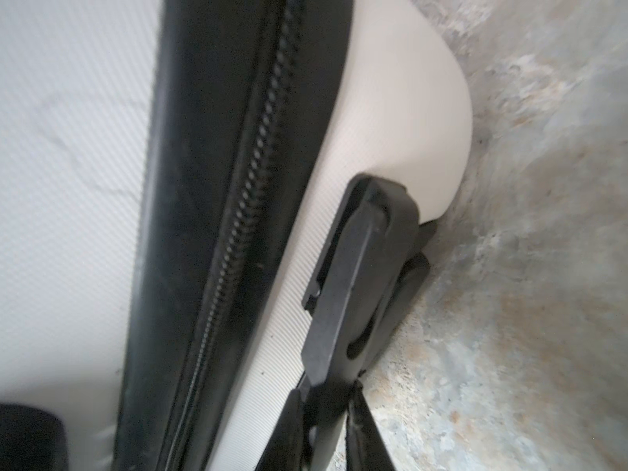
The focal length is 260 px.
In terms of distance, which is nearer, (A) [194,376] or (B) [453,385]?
(A) [194,376]

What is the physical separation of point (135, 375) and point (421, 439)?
128 mm

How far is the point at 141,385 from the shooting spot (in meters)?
0.073

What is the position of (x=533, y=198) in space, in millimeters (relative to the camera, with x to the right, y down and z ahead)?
(82, -13, 99)

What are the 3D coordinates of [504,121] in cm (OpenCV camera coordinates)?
(7.8, -4.3, 10.9)

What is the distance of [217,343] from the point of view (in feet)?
0.244

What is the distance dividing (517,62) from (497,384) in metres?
0.120

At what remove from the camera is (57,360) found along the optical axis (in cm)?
6.2

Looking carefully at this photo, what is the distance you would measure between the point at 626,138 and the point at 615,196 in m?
0.016

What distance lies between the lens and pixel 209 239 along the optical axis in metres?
0.062

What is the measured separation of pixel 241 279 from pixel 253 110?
1.50 inches

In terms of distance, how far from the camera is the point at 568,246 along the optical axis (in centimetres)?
8.9

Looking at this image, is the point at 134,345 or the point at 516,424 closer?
the point at 134,345

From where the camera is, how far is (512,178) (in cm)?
10.5

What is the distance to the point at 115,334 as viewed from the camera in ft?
0.215

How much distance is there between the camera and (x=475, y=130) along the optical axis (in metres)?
0.119

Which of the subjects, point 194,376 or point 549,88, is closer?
point 194,376
